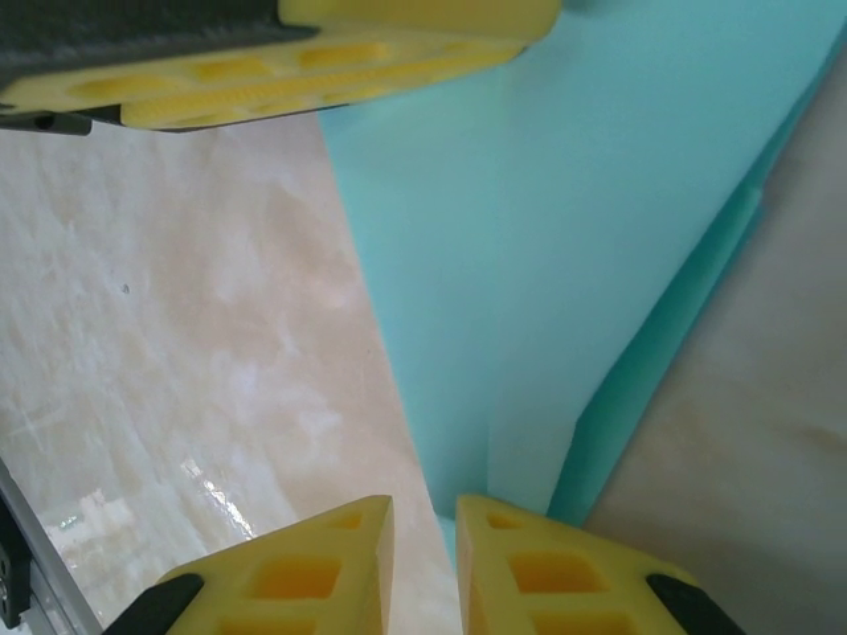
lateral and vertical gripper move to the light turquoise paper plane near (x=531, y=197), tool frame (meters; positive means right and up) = 0.016, 0.055
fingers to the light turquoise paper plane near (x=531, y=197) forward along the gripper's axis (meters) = 0.014
